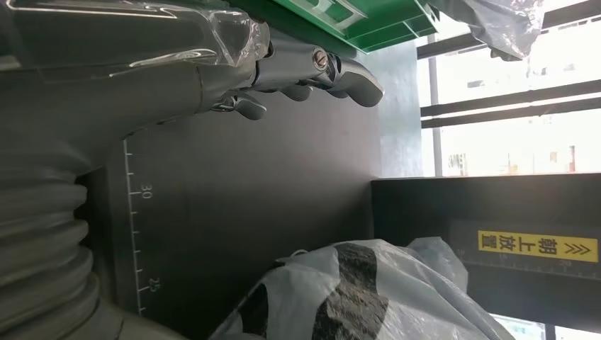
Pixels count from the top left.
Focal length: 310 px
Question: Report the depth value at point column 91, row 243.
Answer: 120 millimetres.

